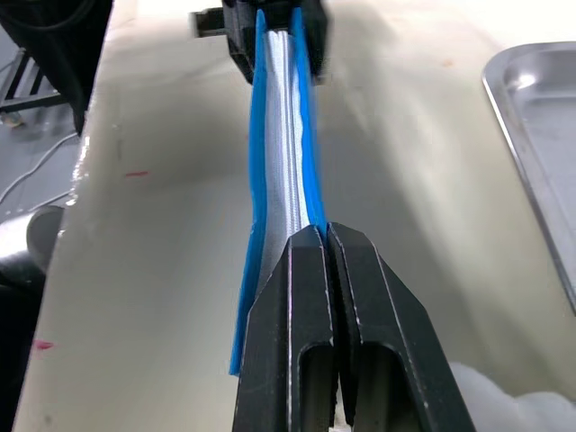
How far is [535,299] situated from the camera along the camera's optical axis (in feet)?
0.506

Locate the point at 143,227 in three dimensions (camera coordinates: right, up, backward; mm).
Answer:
(-84, -8, -205)

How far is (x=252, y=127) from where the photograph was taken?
0.141 metres

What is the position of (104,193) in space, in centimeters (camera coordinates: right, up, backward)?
(-11.7, 1.3, -22.5)

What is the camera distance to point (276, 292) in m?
0.068

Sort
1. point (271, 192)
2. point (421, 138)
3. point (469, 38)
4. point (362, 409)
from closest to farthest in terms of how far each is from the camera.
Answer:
point (362, 409) < point (271, 192) < point (421, 138) < point (469, 38)

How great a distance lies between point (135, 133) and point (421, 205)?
0.660 feet

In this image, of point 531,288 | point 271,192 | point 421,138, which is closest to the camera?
point 271,192

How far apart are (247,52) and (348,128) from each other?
8.8 centimetres

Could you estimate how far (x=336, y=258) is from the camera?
0.248 ft

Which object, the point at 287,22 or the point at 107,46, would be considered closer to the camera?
the point at 287,22

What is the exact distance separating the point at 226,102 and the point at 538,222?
0.698 feet

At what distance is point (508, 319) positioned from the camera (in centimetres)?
14.9

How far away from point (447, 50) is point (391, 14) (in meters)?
0.072

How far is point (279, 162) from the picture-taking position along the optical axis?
0.127 metres

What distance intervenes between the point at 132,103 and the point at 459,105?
242 mm

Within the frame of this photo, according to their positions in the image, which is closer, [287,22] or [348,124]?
[287,22]

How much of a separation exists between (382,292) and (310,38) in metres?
0.147

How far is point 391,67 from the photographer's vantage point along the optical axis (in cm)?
27.0

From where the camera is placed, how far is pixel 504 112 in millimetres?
223

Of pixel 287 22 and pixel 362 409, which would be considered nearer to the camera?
pixel 362 409

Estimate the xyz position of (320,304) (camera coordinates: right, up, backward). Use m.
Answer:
(0.006, -0.016, -0.064)

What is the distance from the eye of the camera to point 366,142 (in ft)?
0.731
